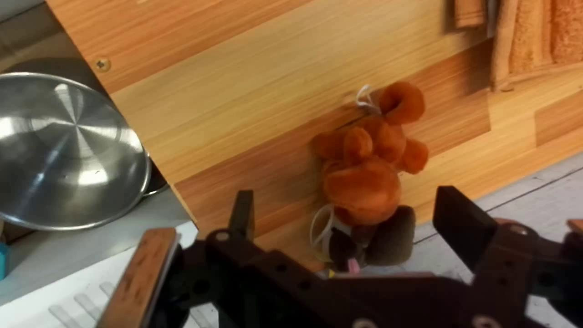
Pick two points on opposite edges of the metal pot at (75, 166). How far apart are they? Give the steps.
True size ≈ 12.2 cm
Opposite edges: (75, 59), (75, 228)
Size in the image = 228 − 59 = 169 px
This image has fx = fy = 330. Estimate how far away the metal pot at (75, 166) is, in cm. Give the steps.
Distance from the camera = focal length × true size / size in the image = 330 × 12.2 / 169 = 23.8 cm
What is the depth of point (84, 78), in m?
0.210
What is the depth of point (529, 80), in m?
0.210
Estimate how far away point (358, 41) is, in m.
0.184
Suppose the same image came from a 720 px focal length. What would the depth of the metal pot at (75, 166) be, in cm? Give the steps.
Distance from the camera = focal length × true size / size in the image = 720 × 12.2 / 169 = 52.0 cm
